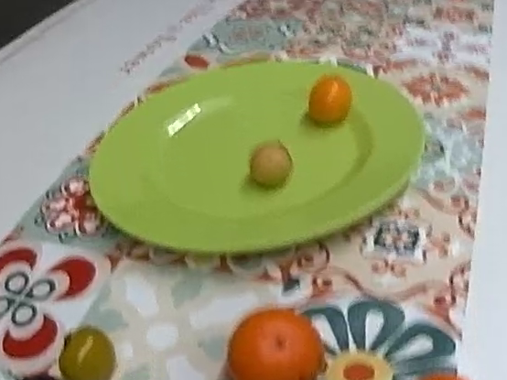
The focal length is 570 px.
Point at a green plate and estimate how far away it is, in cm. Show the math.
Pixel: (189, 179)
Edge pixels: (89, 190), (424, 123)
Size in pixels = sqrt((424 - 89)**2 + (190 - 123)**2) = 342 px
True size ~ 21.7 cm
Distance from the camera = focal length * true size / size in pixels = 570 * 21.7 / 342 = 36.2 cm
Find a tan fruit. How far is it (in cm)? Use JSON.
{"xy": [272, 165], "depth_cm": 33.0}
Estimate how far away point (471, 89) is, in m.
0.434
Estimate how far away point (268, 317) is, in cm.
23.1
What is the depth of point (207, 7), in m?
0.620
